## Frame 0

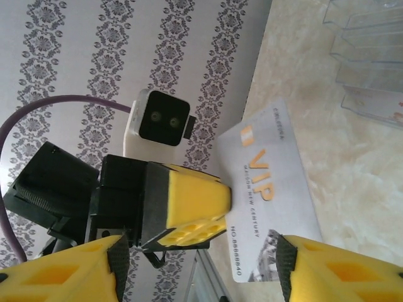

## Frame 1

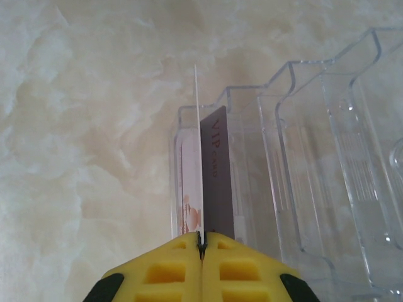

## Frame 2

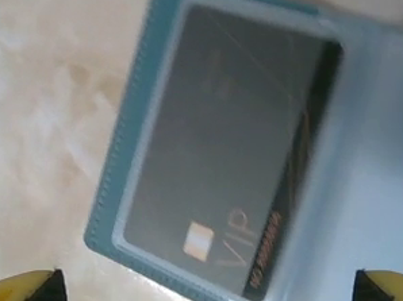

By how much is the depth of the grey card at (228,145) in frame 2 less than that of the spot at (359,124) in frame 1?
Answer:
1.2 in
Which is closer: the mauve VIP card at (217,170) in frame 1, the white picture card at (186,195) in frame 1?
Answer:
the mauve VIP card
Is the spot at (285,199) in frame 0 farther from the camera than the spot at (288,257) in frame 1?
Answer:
nope
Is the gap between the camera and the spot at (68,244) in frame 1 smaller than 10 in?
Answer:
yep
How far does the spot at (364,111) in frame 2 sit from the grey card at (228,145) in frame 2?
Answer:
1.7 in
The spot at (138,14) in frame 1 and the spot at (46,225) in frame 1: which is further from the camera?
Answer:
the spot at (138,14) in frame 1
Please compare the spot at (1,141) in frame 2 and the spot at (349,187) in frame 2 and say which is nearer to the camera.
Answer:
the spot at (349,187) in frame 2
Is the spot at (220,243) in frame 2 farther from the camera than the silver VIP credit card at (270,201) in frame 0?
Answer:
yep
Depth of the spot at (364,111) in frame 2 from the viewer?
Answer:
6.0 in
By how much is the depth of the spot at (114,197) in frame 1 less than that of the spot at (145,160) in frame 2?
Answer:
1.1 in
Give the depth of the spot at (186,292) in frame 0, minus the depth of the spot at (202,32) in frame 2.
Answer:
23.2 in
